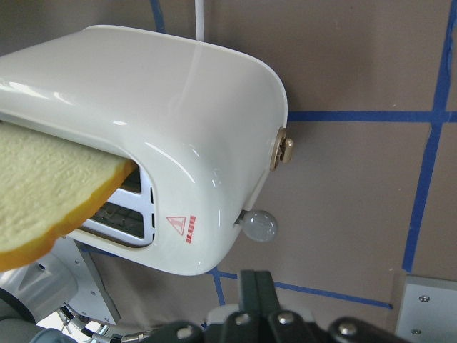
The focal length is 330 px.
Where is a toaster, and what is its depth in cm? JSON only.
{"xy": [194, 110], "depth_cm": 20.6}
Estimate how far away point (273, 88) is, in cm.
27.3
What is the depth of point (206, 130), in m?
0.20
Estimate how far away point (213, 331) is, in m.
0.11
